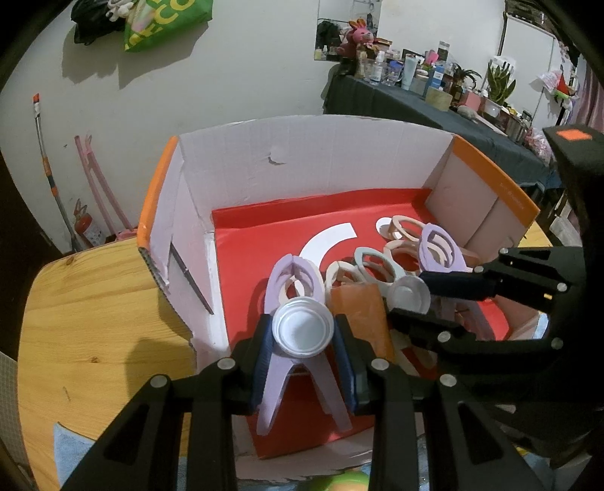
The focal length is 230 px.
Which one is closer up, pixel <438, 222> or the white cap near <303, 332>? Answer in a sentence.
Looking at pixel <438, 222> and the white cap near <303, 332>, what sits nearer the lens is the white cap near <303, 332>.

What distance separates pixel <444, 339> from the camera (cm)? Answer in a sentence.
The estimated depth of pixel <444, 339> from the camera is 9.4cm.

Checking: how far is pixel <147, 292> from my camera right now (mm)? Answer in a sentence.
The camera sees pixel <147, 292> at a depth of 182mm.

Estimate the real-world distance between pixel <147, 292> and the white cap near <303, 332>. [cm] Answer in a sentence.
The distance from pixel <147, 292> to the white cap near <303, 332> is 16.0cm.

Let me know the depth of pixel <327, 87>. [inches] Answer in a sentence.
Looking through the camera, pixel <327, 87> is about 33.0in away.

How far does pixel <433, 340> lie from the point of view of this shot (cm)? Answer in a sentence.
The range from the camera to pixel <433, 340> is 10.3cm.

